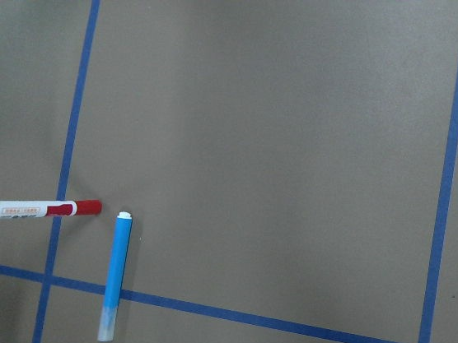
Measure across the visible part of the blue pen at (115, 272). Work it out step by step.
True size ≈ 13.4 cm
Endpoints: (104, 341), (125, 212)
Size in the image = √((125 - 104)² + (341 - 212)²) = 131 px
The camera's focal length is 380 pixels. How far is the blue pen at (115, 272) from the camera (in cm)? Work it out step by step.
Depth = focal length · true size / size in the image = 380 · 13.4 / 131 = 38.9 cm
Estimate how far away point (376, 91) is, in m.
0.383
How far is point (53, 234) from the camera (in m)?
0.417
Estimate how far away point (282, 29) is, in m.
0.400
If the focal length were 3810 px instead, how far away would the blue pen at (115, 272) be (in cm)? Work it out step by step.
Depth = focal length · true size / size in the image = 3810 · 13.4 / 131 = 389.7 cm
